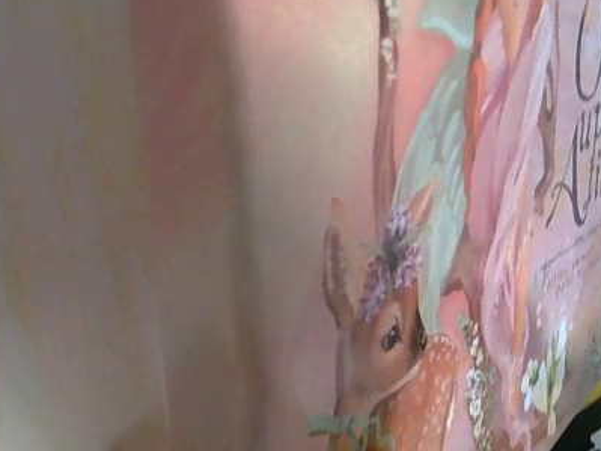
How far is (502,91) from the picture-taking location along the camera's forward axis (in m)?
0.112

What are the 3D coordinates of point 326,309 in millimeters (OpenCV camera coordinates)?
(3, 10, 73)

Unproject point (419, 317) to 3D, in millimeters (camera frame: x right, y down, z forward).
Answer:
(18, 14, 94)

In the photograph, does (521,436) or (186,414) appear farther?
(521,436)

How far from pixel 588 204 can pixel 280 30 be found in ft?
0.449

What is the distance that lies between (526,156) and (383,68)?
0.062 m

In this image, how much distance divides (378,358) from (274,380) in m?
0.021

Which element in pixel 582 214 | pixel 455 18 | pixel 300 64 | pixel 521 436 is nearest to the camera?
pixel 300 64

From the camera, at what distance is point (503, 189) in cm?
11.9

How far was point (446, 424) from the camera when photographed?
0.354 ft

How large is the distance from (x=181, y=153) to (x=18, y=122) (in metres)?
0.032

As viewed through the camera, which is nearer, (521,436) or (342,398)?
(342,398)

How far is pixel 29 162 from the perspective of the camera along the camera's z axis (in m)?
0.081

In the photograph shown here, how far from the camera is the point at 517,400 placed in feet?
0.462

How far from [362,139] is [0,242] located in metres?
0.060

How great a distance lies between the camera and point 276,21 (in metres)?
0.064

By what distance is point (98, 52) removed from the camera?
6.7 cm

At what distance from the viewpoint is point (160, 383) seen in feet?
0.238

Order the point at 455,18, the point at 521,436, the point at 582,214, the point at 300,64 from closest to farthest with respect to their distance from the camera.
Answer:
the point at 300,64 < the point at 455,18 < the point at 521,436 < the point at 582,214

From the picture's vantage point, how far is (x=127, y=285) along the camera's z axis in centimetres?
7.2

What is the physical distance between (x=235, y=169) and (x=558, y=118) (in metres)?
0.104

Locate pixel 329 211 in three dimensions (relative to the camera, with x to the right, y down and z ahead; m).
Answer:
(0.003, -0.002, 0.072)
